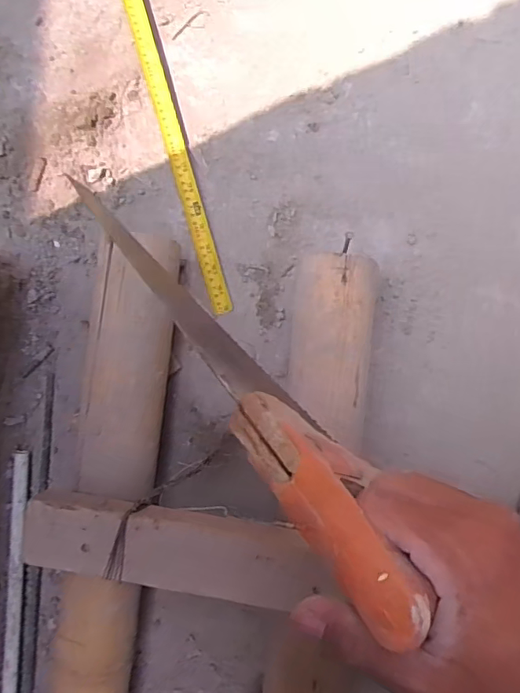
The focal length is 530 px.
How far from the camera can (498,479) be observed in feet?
1.869

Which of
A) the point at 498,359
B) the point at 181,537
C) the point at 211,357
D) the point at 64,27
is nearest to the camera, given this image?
the point at 211,357

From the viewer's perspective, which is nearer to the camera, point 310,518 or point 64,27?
point 310,518

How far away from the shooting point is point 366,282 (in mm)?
523

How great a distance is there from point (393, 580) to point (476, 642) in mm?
36

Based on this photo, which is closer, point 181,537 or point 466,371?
point 181,537

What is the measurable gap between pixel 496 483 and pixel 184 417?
354mm

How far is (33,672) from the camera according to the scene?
2.166ft

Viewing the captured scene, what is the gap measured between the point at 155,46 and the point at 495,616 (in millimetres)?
671

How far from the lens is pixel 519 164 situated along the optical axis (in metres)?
0.572

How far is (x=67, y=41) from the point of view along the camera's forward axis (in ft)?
2.232

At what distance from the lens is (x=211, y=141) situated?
62.4 cm

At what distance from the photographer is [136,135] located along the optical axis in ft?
2.144

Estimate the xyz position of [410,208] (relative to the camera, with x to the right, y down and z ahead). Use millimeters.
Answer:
(168, -154, 589)

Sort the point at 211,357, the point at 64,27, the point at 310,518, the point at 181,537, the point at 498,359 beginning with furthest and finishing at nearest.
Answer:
the point at 64,27 > the point at 498,359 > the point at 181,537 > the point at 211,357 > the point at 310,518

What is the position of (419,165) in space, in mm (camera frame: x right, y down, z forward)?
(179, -203, 589)

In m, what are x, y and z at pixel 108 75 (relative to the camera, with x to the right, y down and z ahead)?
(-0.187, -0.335, 0.651)

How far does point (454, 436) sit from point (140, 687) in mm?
479

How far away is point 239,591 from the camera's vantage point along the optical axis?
0.475m

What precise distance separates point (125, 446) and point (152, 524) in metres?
0.107

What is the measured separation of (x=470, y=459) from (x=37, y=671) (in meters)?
0.588

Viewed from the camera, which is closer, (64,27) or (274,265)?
(274,265)

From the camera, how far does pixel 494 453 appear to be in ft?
1.884
